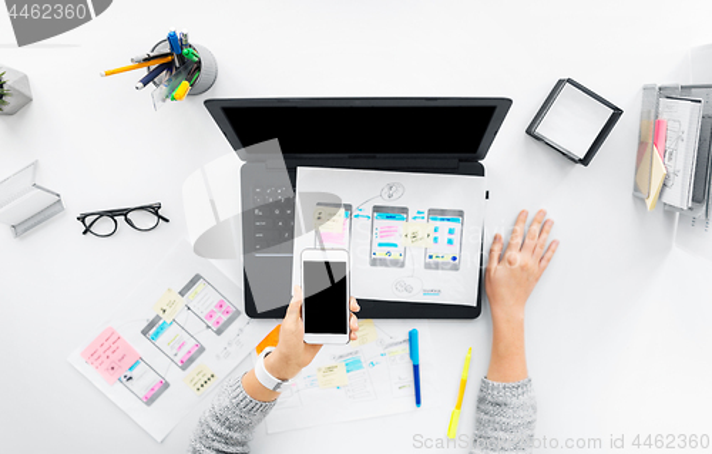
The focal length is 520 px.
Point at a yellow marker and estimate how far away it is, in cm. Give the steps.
Location: (459, 397)
Opposite edges: (450, 437), (470, 347)
Span in the image = sqrt((470 - 450)^2 + (437 - 347)^2) = 92 px
True span ≈ 15.2 cm
Depth = focal length * true span / span in the image = 520 * 15.2 / 92 = 85.9 cm
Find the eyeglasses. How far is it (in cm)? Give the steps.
Location: (130, 217)
Opposite edges: (77, 219), (167, 218)
Span in the image = sqrt((167 - 77)^2 + (219 - 218)^2) = 90 px
True span ≈ 14.6 cm
Depth = focal length * true span / span in the image = 520 * 14.6 / 90 = 84.4 cm
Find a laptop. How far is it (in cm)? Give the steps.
Location: (353, 150)
Opposite edges: (242, 212), (510, 104)
Span in the image = sqrt((510 - 242)^2 + (212 - 104)^2) = 289 px
True span ≈ 41.6 cm
Depth = focal length * true span / span in the image = 520 * 41.6 / 289 = 74.9 cm
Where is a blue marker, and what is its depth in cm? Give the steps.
Location: (415, 362)
Opposite edges: (412, 329), (419, 406)
Span in the image = sqrt((419 - 412)^2 + (406 - 329)^2) = 77 px
True span ≈ 12.6 cm
Depth = focal length * true span / span in the image = 520 * 12.6 / 77 = 85.1 cm
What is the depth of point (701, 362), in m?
0.853
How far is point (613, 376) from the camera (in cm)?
86.2
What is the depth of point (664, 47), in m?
0.805
